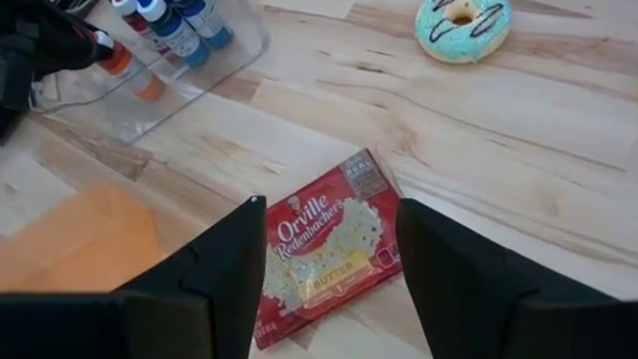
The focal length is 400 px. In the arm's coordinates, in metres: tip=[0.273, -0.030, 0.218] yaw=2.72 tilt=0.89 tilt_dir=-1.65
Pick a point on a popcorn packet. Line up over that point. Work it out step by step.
Popcorn packet: at (325, 245)
Going straight down, the gripper lands at: (429, 299)
Error right in the image ≈ -0.077 m
Error up in the image ≈ 0.044 m
Image right, in the arm's axes = (cos(yaw), sin(yaw)) = (cos(2.72), sin(2.72)) = (-0.912, 0.409)
Image up, in the arm's axes = (-sin(yaw), cos(yaw)) = (-0.409, -0.912)
Move = error right · image right + error up · image up = -0.077 · (-0.912, 0.409) + 0.044 · (-0.409, -0.912) = (0.052, -0.072) m
Target = tip + move = (0.273, -0.030) + (0.052, -0.072) = (0.325, -0.102) m
Length of the move = √(0.052² + (-0.072)²) = 0.089 m
Lined up already (within 0.02 m)? 0.089 ≥ 0.02, so no
